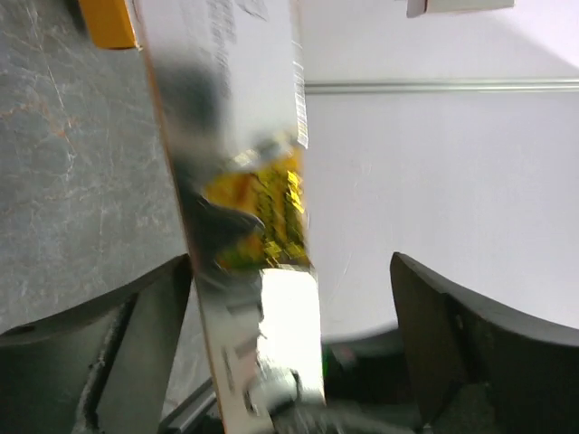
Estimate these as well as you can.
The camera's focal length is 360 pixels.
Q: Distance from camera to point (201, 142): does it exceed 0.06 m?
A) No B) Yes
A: B) Yes
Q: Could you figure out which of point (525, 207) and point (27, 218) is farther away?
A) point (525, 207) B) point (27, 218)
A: A) point (525, 207)
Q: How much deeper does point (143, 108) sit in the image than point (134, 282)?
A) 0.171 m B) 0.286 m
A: B) 0.286 m
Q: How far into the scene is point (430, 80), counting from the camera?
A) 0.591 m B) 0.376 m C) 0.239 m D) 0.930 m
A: D) 0.930 m
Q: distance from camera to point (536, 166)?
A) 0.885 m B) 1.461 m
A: A) 0.885 m
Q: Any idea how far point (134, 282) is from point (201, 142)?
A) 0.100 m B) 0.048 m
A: B) 0.048 m
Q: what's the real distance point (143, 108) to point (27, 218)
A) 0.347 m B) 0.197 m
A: B) 0.197 m
